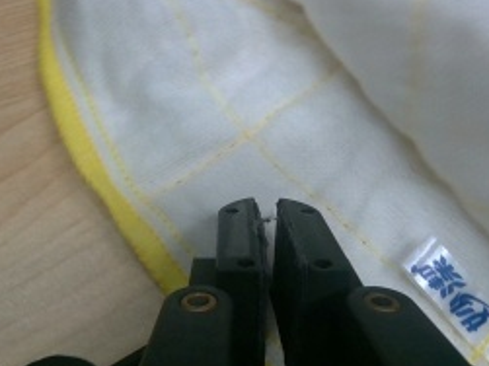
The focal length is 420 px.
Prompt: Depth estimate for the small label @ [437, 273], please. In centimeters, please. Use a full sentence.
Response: The range from the camera to the small label @ [437, 273] is 10.4 centimeters.

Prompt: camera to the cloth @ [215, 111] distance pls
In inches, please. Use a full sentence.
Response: The camera is separated from the cloth @ [215, 111] by 4.7 inches.

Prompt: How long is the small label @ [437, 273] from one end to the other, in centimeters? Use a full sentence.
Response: The span of the small label @ [437, 273] along its longest direction is 2.4 centimeters.

